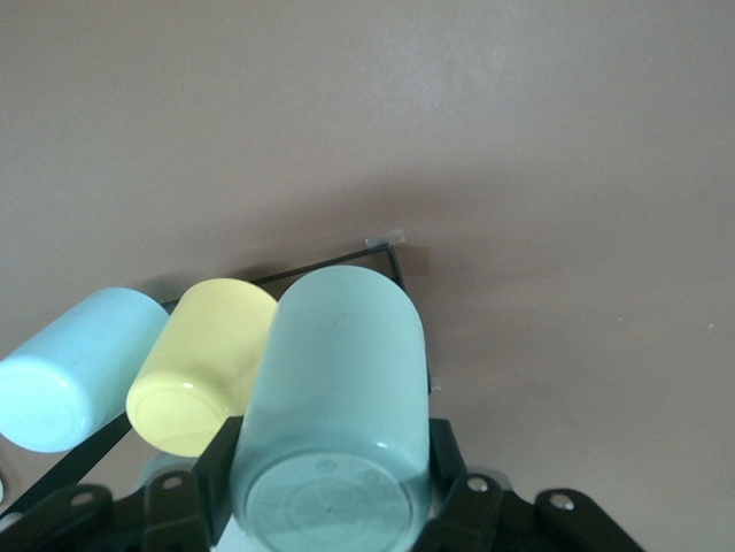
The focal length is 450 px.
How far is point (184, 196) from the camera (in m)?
0.350
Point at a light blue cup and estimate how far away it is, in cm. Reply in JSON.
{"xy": [76, 380], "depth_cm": 22.5}
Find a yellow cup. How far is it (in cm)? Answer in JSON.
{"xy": [201, 368], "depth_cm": 22.2}
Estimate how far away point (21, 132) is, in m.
0.345
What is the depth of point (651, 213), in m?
0.325
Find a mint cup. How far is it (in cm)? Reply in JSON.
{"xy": [333, 391], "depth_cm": 12.6}
